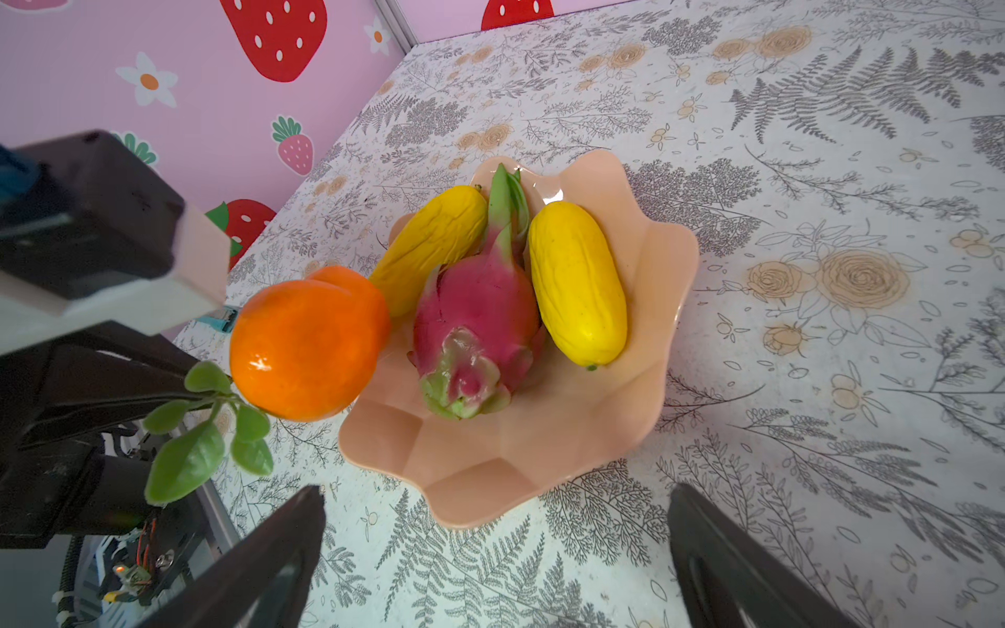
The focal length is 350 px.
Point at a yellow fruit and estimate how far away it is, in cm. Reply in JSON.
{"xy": [573, 273], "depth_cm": 20.6}
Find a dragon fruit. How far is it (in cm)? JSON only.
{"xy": [479, 332], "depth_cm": 20.2}
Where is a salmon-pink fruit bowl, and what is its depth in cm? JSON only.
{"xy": [483, 463], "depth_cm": 21.6}
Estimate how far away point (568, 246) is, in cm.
21.5
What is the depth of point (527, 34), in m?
0.542
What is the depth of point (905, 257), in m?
0.204
